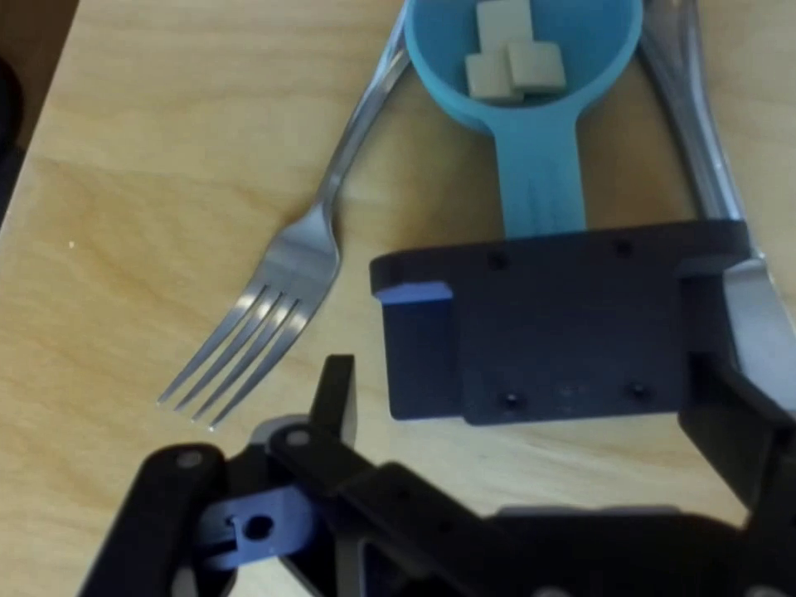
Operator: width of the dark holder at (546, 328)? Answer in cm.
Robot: Somewhere near 4.3cm.
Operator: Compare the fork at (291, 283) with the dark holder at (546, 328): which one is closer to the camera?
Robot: Looks like the dark holder.
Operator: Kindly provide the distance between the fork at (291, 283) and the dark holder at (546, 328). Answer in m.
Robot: roughly 0.096m
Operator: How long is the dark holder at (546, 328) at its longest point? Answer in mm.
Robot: Approximately 91mm.
